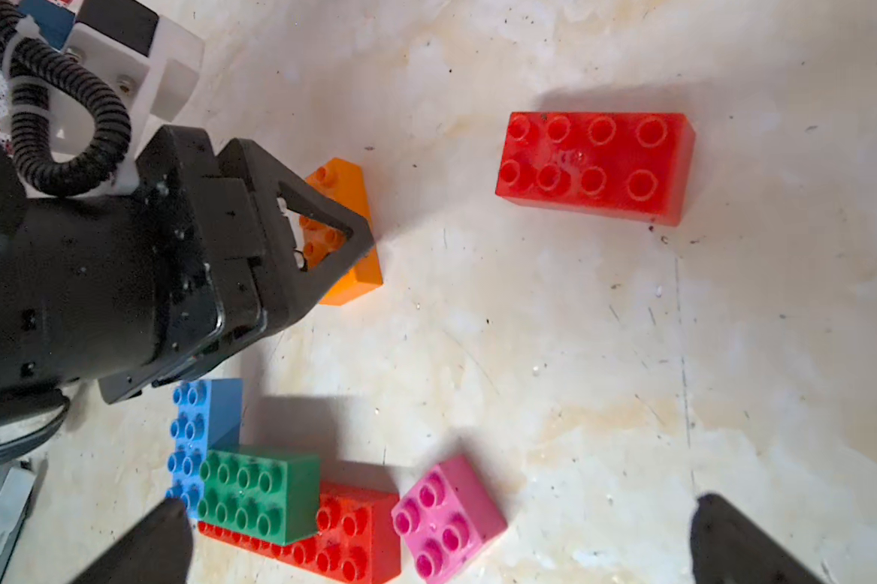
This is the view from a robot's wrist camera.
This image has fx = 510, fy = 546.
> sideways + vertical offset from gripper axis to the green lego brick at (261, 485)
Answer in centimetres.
8 cm to the left, 10 cm down
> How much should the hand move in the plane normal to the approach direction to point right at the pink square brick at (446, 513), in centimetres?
1 cm to the right, 9 cm down
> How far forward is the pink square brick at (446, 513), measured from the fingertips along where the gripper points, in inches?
~3 in
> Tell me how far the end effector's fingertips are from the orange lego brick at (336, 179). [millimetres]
~189 mm
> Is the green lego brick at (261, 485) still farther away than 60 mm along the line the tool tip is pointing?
yes
